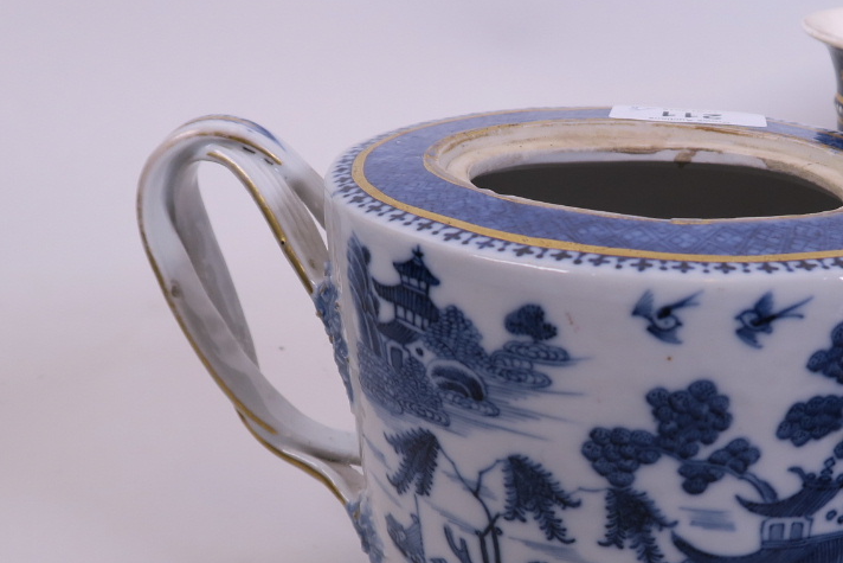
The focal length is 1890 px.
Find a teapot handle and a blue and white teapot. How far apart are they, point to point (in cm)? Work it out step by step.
Teapot handle: pixel (217, 290), depth: about 42.1 cm
Blue and white teapot: pixel (649, 382), depth: about 34.5 cm
Difference in the image plane: about 9.9 cm
Depth difference = 42.1 - 34.5 = 7.6 cm
Straight-line distance = sqrt(difference in the image plane^2 + depth difference^2) = sqrt(9.9^2 + 7.6^2) = 12.5 cm
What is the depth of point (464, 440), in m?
0.360
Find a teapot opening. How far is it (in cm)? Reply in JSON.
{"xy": [657, 170], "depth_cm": 42.2}
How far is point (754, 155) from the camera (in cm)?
41.4
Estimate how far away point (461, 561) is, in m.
0.376
